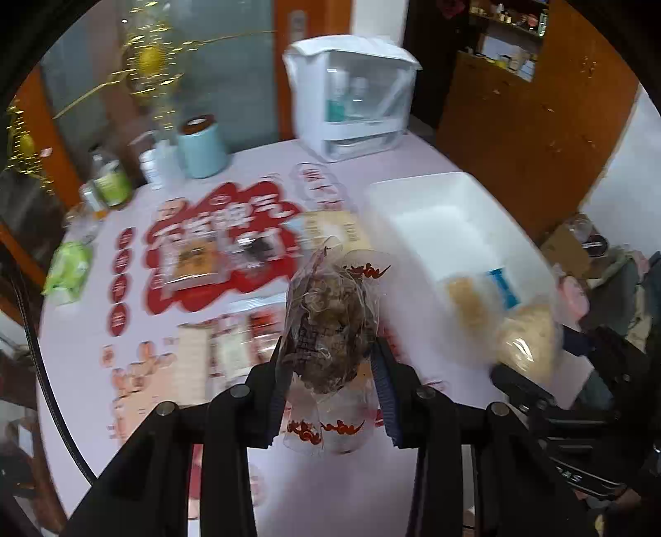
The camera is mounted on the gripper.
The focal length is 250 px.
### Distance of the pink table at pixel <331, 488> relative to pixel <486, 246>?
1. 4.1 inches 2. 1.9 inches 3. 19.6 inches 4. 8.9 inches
3

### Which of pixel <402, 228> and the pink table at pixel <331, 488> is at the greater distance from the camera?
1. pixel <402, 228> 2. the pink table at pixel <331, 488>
1

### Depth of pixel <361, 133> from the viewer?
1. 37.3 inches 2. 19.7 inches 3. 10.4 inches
2

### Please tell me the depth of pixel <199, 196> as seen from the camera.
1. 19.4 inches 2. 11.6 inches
1

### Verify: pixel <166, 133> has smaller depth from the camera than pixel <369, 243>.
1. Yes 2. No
2

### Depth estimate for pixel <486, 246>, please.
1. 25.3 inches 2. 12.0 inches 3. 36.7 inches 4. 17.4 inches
4

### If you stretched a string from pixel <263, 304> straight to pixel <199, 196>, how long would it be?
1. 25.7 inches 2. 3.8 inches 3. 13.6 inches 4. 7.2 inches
3

